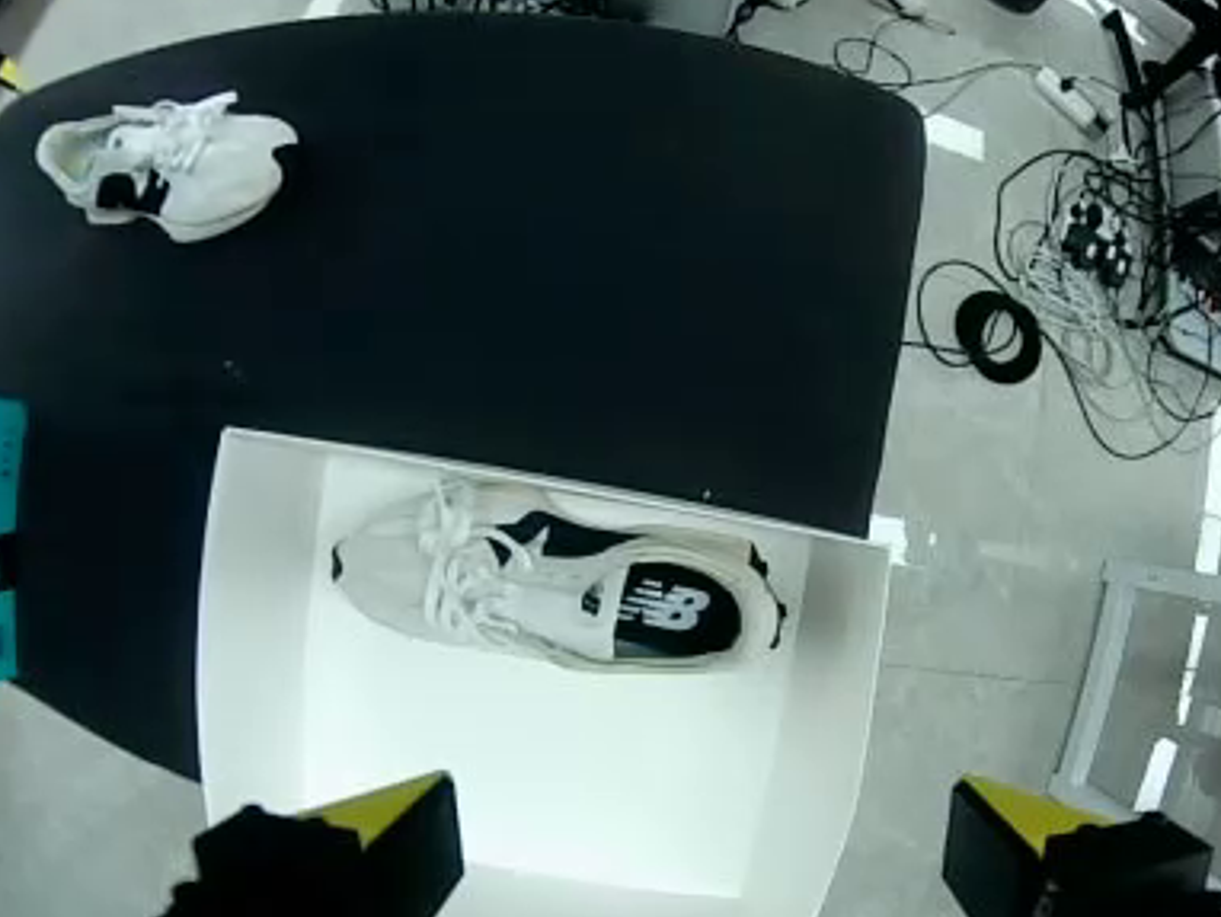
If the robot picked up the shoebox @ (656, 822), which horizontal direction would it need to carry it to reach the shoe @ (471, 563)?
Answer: Left
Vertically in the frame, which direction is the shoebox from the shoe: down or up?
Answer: Down
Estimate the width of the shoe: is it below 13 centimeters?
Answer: Yes
